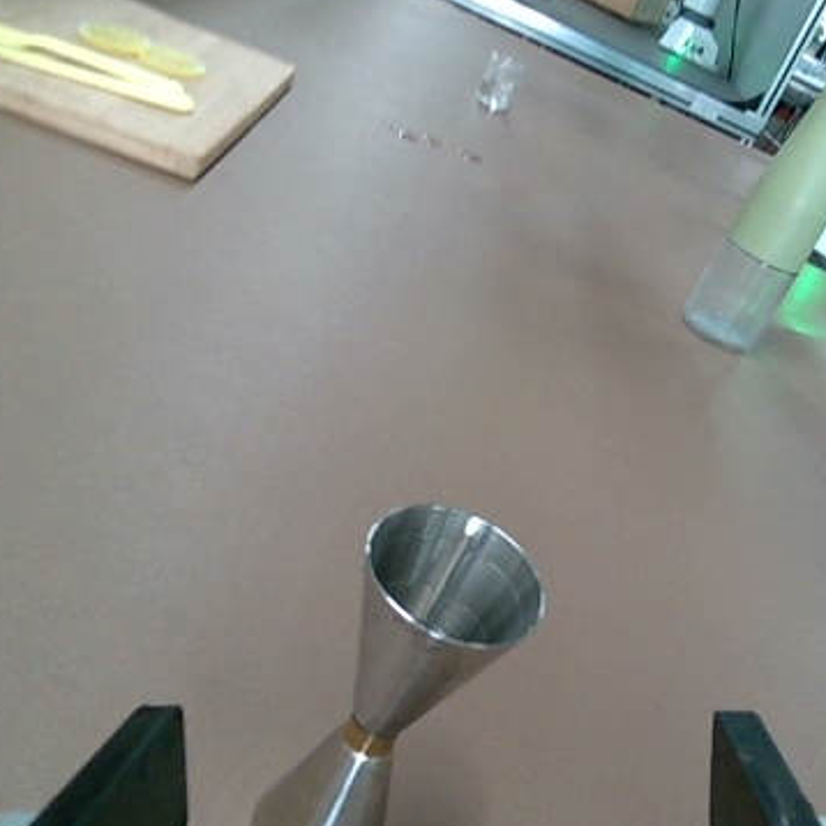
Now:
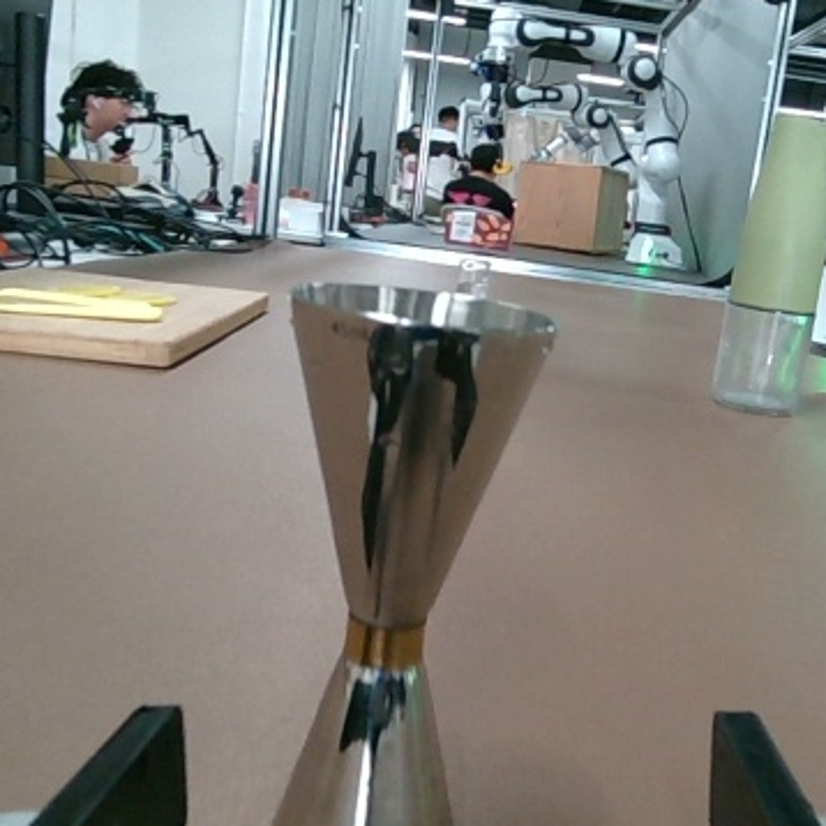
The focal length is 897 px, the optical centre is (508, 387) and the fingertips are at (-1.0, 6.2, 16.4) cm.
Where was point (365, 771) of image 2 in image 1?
[335, 811]
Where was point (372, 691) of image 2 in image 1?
[355, 764]
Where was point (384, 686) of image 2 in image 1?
[363, 765]
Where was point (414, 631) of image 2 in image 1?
[390, 739]
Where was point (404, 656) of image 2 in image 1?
[381, 750]
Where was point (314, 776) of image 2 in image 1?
[303, 795]
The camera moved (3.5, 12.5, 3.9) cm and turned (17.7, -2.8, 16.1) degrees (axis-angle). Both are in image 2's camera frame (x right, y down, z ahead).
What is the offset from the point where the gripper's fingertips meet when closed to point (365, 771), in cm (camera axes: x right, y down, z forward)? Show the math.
Same point in image 1: (335, 811)
Lens distortion: small
Without the rotation = (335, 811) rotated by (-17.7, 2.8, -16.1) degrees = (542, 1252)
Parallax in y = 1252 - 771 = 481 px
Pixels from centre = 1252 - 387 = 865 px
Depth = (focal length * move down - pixels from centre * move ahead) / parallax = (897 * 12.5 - 865 * 3.9) / 481 = (11212.5 - 3373.5) / 481 = 7839 / 481 = 16.3 cm
Right of the camera = (x - centre x) * depth / focal length = (365 - 508) * 16.3 / 897 = -2.6 cm
Down from the camera = (y - centre y) * depth / focal length = (771 - 387) * 16.3 / 897 = 7.0 cm
From the fingertips = (right, down, depth) - fingertips = (-2.6, 7.0, 16.3) - (-1.0, 6.2, 16.4) = (-1.6, 0.8, -0.1) cm
Would closing now pinch that exact spot? yes
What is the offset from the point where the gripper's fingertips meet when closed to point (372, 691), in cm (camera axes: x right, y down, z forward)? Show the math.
Same point in image 1: (355, 764)
Lens distortion: small
Without the rotation = (355, 764) rotated by (-17.7, 2.8, -16.1) degrees = (549, 1177)
Parallax in y = 1177 - 691 = 486 px
Pixels from centre = 1177 - 387 = 790 px
Depth = (focal length * move down - pixels from centre * move ahead) / parallax = (897 * 12.5 - 790 * 3.9) / 486 = (11212.5 - 3081) / 486 = 8131.5 / 486 = 16.7 cm
Right of the camera = (x - centre x) * depth / focal length = (372 - 508) * 16.7 / 897 = -2.5 cm
Down from the camera = (y - centre y) * depth / focal length = (691 - 387) * 16.7 / 897 = 5.7 cm
From the fingertips = (right, down, depth) - fingertips = (-2.5, 5.7, 16.7) - (-1.0, 6.2, 16.4) = (-1.5, -0.5, 0.3) cm
Would closing now pinch that exact spot? yes
